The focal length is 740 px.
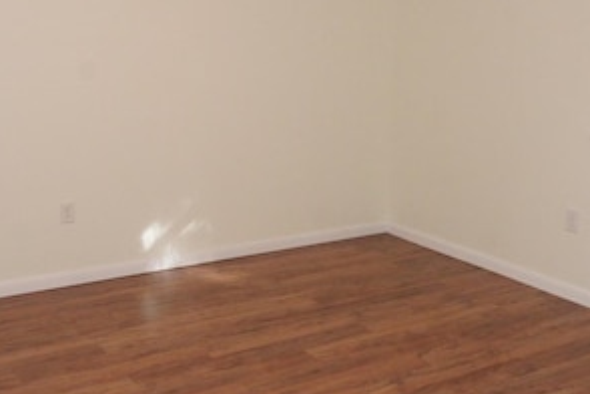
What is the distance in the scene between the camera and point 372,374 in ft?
10.8

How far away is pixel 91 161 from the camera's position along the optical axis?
4.10 m

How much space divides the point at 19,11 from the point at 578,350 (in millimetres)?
3200

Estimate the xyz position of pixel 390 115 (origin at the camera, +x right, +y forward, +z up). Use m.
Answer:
(0.66, 5.24, 0.58)

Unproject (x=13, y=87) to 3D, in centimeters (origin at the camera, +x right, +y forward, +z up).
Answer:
(-149, 377, 57)

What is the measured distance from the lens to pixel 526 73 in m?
4.29

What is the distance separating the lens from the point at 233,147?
459 cm

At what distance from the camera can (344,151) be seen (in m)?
5.07

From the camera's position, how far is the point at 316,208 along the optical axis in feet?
16.5

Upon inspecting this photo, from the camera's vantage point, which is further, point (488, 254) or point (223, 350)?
point (488, 254)

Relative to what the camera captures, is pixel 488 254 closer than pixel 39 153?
No

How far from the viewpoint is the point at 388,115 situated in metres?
5.23

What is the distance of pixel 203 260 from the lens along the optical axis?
15.1 ft

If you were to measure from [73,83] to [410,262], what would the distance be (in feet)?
7.66

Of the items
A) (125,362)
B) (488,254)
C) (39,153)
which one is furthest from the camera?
(488,254)

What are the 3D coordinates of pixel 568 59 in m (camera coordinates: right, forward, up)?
(1.47, 4.05, 0.75)

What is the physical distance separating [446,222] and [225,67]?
176cm

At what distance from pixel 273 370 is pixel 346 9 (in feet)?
8.39

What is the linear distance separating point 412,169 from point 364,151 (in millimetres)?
346

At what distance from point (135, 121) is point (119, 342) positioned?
1305mm

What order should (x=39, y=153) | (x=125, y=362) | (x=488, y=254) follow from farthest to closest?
(x=488, y=254)
(x=39, y=153)
(x=125, y=362)

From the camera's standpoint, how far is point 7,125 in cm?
380

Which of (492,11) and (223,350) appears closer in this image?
(223,350)
